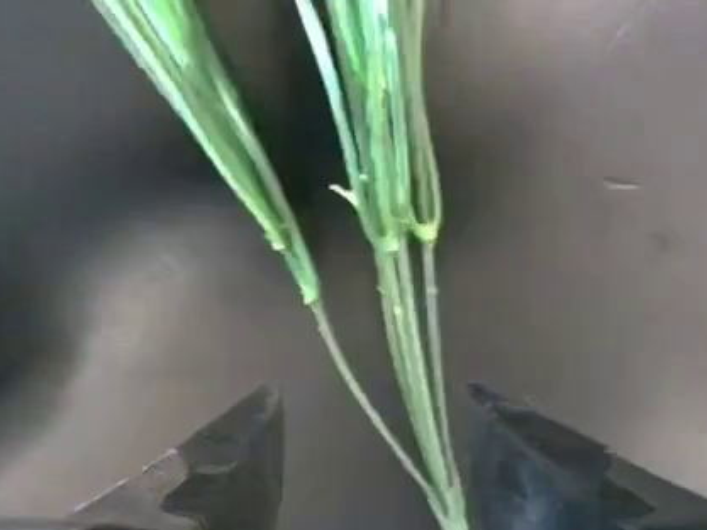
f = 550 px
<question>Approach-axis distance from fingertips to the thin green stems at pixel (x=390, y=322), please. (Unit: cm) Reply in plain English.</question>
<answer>The thin green stems at pixel (x=390, y=322) lie ahead of the gripper tips, along the gripper axis, by 2.8 cm.</answer>
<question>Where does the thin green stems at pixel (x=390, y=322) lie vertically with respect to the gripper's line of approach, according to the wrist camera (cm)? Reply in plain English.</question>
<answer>Relative to where the jaws point in the wrist view, the thin green stems at pixel (x=390, y=322) are 0.7 cm up.</answer>
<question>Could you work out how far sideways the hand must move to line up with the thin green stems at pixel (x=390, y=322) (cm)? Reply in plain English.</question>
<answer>The TCP must translate sideways to align with the thin green stems at pixel (x=390, y=322), by 0.6 cm right.</answer>
